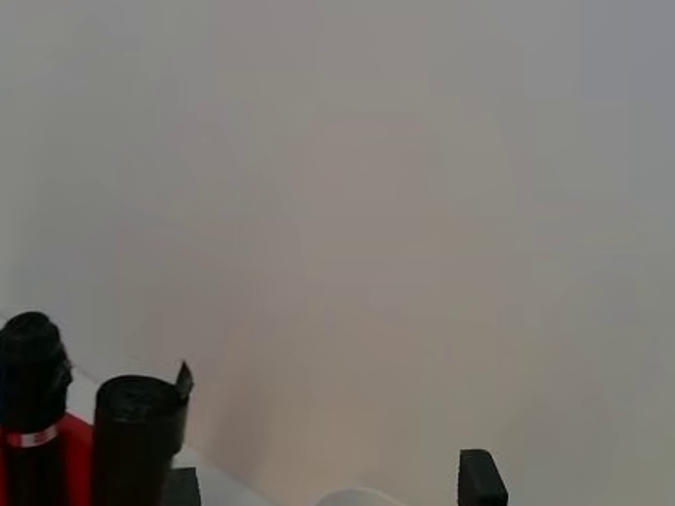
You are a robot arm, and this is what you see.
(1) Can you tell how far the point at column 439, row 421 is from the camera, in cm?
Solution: Roughly 39.4 cm from the viewpoint.
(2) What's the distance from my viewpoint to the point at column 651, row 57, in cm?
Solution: Approximately 28.4 cm.
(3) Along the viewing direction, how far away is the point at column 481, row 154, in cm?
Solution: Its depth is about 33.4 cm.
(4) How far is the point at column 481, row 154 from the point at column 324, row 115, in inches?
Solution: About 3.8 in, straight-line.
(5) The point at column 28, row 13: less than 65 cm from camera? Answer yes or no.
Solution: yes
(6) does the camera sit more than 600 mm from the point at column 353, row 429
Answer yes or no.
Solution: no
